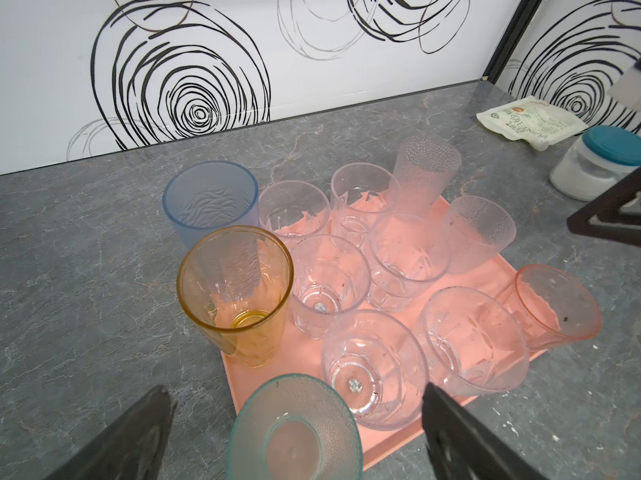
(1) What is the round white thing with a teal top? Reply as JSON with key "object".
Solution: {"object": "lidded container"}
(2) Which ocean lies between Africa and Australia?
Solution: The Indian Ocean lies between Africa and Australia.
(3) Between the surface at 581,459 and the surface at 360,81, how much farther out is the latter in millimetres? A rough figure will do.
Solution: about 362mm
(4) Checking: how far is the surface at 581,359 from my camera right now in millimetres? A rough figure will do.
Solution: about 334mm
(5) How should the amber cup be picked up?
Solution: Grip it gently around its sides and keep it upright so it doesn't knock its neighbors.
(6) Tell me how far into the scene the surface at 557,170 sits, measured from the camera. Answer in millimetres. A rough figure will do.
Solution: about 507mm
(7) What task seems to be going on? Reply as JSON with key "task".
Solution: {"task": "arranging cups on a tray"}
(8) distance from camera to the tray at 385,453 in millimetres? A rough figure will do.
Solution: about 251mm
